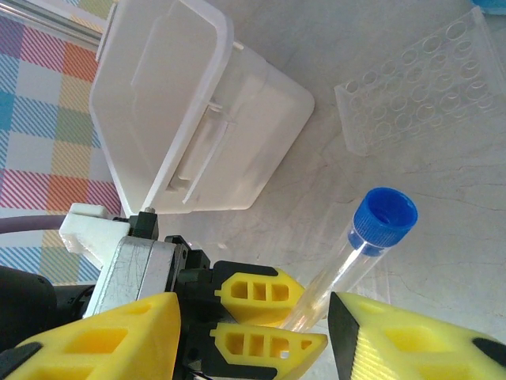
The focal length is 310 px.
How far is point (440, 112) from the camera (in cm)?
28.4
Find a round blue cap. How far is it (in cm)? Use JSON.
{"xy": [385, 217], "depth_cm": 9.1}
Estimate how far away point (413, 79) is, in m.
0.30
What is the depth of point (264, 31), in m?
0.48
